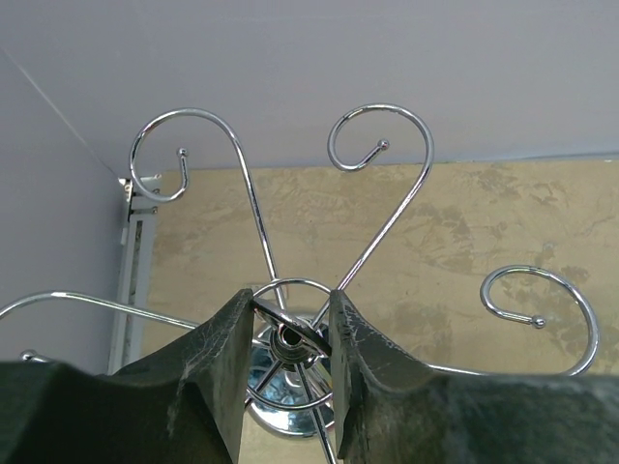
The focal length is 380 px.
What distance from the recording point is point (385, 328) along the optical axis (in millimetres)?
484

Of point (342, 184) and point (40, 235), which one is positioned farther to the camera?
point (342, 184)

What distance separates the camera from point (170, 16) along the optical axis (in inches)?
13.68

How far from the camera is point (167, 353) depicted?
0.081m

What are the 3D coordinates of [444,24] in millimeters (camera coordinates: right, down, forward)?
(133, -215, 380)

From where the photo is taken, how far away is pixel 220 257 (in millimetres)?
516

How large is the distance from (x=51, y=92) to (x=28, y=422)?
496mm

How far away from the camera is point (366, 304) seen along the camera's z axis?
19.49 inches

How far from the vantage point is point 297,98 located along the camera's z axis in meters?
0.454

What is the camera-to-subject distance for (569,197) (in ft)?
1.843

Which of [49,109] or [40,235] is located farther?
[49,109]

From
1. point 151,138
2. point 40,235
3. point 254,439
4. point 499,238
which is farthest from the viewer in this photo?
point 499,238

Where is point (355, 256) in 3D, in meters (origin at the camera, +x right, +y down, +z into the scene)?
(0.057, 0.029, 0.520)

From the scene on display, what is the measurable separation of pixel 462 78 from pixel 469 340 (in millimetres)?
324

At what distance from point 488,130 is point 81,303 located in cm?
58.9

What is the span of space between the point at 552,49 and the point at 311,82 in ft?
0.895

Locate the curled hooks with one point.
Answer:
(382, 106)

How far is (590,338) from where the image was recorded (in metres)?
0.483
